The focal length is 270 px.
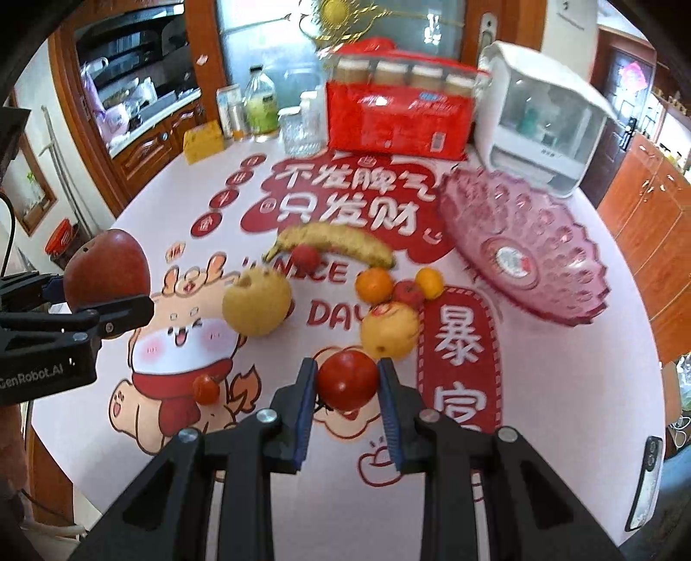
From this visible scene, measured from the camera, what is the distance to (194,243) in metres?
0.349

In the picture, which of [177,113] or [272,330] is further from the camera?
[177,113]

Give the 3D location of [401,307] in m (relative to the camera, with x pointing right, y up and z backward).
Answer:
(0.048, -0.009, -0.225)

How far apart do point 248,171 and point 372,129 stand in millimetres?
255

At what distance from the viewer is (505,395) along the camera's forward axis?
0.226 meters

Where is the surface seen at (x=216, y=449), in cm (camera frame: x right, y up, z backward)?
(-3.8, -4.5, -6.1)

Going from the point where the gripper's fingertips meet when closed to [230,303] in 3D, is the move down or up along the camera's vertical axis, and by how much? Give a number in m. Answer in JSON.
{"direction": "up", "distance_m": 0.031}

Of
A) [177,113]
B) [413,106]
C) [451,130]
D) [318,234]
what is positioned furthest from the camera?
[177,113]

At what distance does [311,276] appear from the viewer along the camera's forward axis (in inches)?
12.21

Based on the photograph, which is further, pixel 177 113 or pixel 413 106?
pixel 177 113

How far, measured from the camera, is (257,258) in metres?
0.327

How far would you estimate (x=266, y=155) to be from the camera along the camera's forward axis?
494 millimetres

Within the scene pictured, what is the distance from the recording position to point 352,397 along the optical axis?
0.337 feet

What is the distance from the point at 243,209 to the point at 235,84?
0.469 metres

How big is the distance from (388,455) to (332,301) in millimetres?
170

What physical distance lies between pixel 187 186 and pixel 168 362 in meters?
0.391

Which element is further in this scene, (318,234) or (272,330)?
(318,234)

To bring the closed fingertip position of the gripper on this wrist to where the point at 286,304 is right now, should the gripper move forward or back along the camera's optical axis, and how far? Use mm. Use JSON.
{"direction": "forward", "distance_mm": 118}

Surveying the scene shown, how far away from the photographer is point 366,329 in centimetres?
22.8

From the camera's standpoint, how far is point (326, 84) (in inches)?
14.49

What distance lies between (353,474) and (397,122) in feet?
1.756

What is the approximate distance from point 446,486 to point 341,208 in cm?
37.7

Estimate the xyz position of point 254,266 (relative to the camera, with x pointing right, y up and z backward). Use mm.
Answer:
(-117, 40, -321)

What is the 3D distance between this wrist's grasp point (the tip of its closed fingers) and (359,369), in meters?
0.024

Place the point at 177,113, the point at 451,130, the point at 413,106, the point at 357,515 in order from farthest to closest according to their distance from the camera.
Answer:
1. the point at 177,113
2. the point at 451,130
3. the point at 413,106
4. the point at 357,515

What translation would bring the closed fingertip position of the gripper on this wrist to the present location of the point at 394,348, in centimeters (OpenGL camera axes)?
(3.9, -0.7, -8.9)

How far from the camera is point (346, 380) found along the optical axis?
0.340 feet
